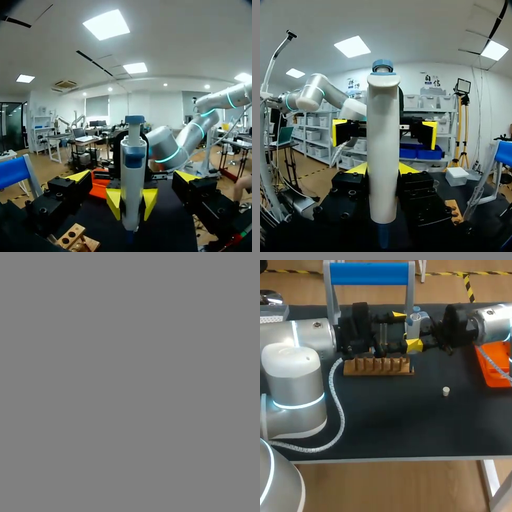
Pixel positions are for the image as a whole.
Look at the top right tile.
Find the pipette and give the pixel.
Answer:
(383,104)

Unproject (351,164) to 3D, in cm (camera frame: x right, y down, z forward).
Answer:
(-74.7, 83.7, 224.5)

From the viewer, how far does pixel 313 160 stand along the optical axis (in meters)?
2.478

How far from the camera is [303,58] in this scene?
1806mm

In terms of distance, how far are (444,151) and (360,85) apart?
2.488 metres

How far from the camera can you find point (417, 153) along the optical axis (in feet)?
5.761

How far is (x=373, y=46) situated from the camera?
1.833 meters

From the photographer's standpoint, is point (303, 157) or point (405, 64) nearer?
point (405, 64)

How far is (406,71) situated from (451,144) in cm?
193.7

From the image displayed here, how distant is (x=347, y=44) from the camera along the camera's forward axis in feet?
5.411

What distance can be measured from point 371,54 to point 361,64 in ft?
1.886

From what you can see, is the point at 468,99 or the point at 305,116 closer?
the point at 468,99

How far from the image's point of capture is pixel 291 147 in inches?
42.97

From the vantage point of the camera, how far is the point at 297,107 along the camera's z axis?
44.2 cm

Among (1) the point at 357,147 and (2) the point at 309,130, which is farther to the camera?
(2) the point at 309,130

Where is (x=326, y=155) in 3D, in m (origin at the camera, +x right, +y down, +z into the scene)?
(-1.649, 0.829, 2.719)

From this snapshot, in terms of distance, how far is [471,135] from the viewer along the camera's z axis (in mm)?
1929

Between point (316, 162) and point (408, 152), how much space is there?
2.362m
